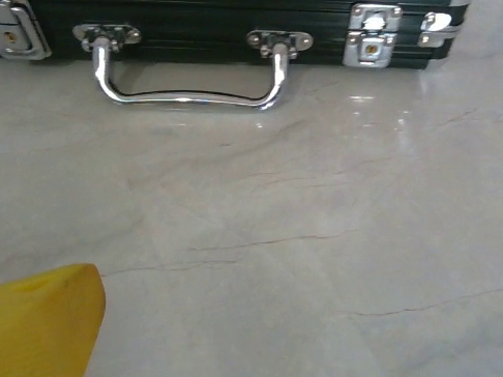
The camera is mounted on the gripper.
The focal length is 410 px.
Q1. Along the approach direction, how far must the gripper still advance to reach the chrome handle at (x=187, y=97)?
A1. 137 millimetres

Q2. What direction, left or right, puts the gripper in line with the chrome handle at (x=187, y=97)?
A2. Left

